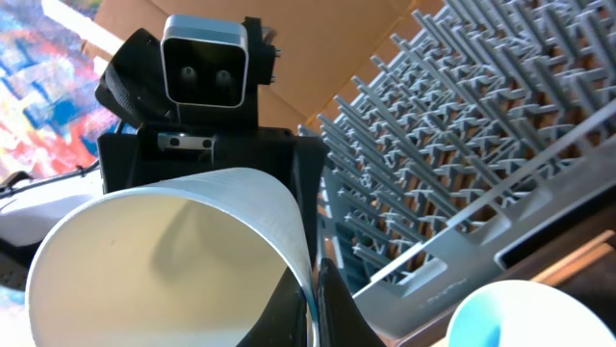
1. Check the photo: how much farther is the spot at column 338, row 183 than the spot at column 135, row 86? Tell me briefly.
The spot at column 338, row 183 sits 36.6 centimeters further back.
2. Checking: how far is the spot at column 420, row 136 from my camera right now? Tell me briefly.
Maybe 49.5 centimeters.
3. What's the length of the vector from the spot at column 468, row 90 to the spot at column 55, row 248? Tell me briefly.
Looks like 50.1 centimeters.
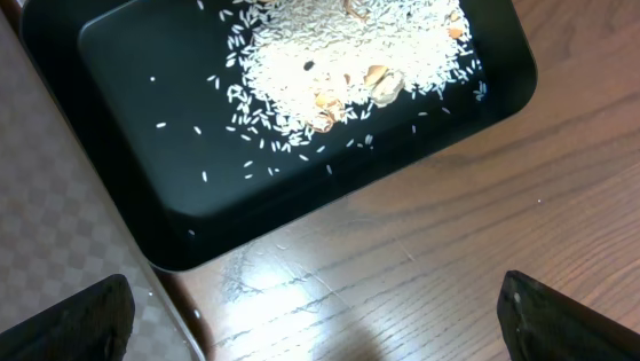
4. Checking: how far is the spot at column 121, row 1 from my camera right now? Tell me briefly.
Maybe 24.0 centimeters.
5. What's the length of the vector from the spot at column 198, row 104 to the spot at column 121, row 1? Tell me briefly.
Looks like 8.4 centimeters.
